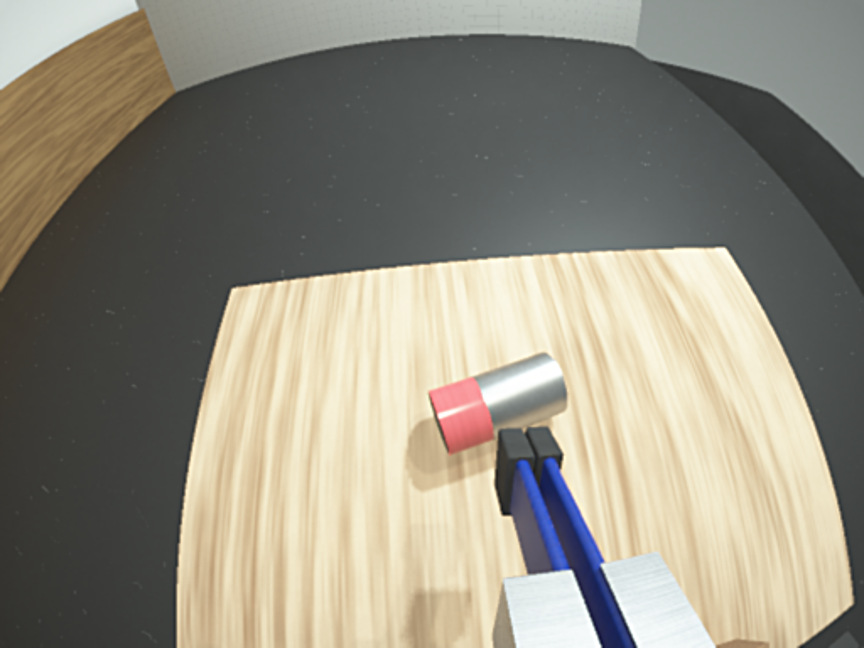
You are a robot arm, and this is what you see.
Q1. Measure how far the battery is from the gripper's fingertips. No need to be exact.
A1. The battery is located 2 in from the end effector's fingertips.

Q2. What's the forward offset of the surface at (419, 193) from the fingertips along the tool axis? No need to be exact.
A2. Looking down the gripper's axis, the fingertips are behind the surface at (419, 193) by 9 in.

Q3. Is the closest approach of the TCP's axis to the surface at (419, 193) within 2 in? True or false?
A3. False

